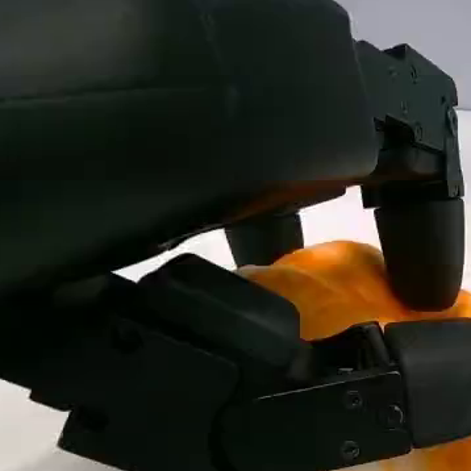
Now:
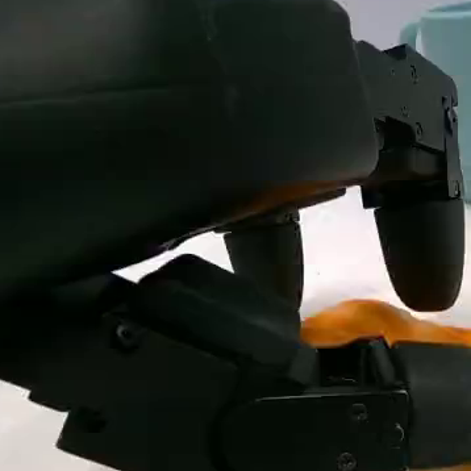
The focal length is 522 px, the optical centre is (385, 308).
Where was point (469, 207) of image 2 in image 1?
out of view
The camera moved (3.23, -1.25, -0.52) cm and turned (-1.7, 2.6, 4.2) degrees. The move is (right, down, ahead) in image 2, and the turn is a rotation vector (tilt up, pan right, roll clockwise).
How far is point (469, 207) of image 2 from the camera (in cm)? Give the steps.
Match in image 1: out of view, so can't triangulate
Depth by eye ~ 28.7 cm
